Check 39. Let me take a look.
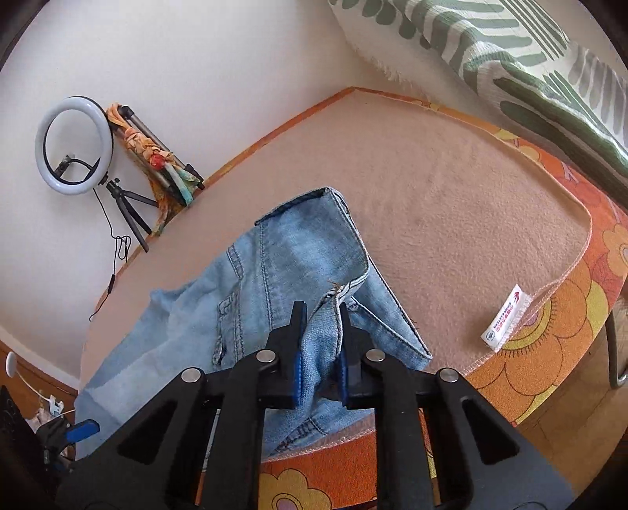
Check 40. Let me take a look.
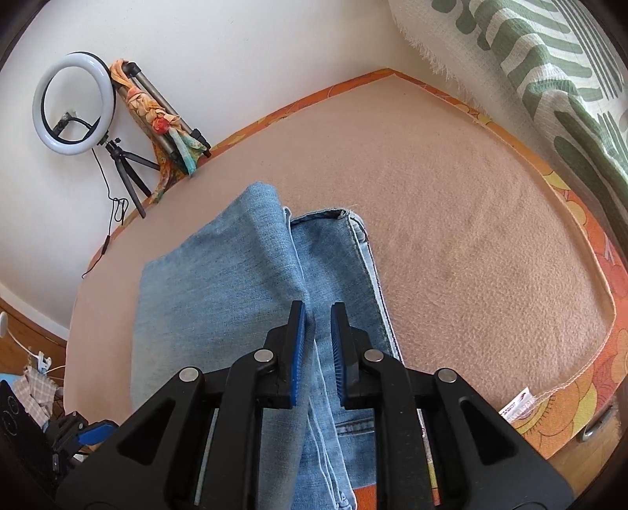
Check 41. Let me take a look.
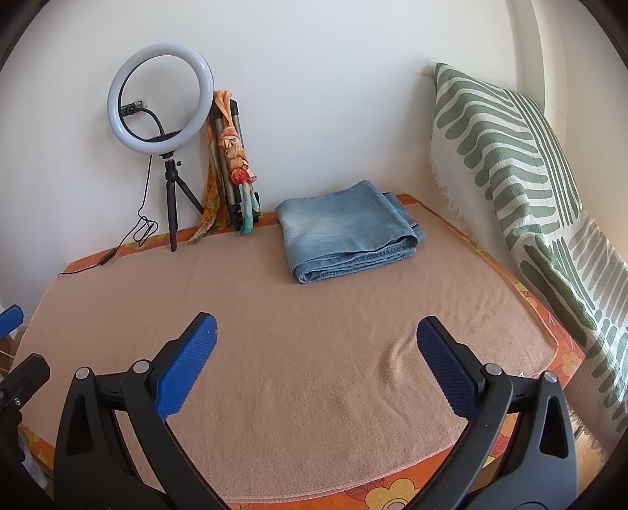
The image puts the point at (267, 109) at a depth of 0.504 meters.
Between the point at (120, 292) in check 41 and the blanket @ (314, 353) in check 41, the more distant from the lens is the point at (120, 292) in check 41.
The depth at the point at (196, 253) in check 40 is 0.204 meters.
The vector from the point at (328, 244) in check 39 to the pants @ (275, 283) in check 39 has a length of 0.050 meters.
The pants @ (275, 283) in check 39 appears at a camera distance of 0.181 meters.
